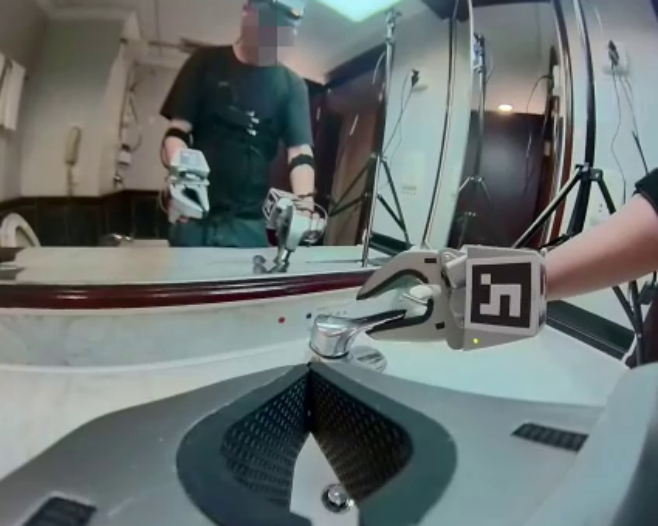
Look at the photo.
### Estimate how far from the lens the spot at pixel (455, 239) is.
~88.2 centimeters

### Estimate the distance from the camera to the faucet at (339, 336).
~28.9 centimeters

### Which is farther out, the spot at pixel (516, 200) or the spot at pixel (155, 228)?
the spot at pixel (155, 228)

